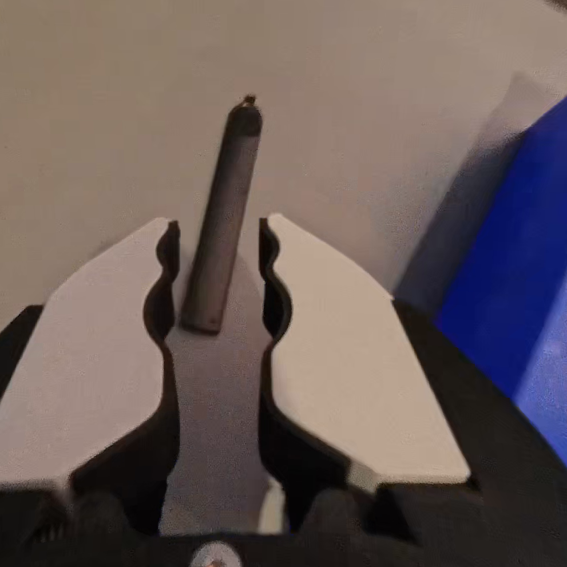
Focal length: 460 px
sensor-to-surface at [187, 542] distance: 54 millimeters
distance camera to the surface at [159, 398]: 74 millimeters
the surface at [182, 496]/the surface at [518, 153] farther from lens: the surface at [518, 153]
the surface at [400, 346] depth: 90 millimeters
